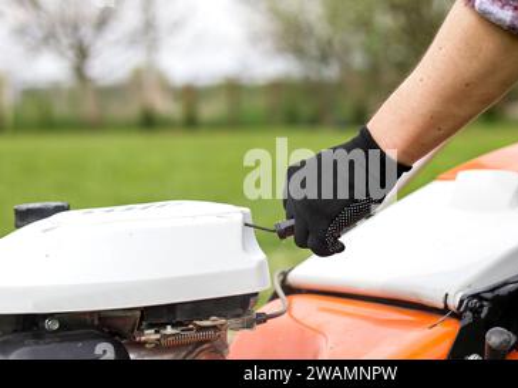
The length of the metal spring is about 6 cm.
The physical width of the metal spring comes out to 1 cm.
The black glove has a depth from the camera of 146 cm.
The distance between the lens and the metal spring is 149 cm.
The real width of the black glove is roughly 8 cm.
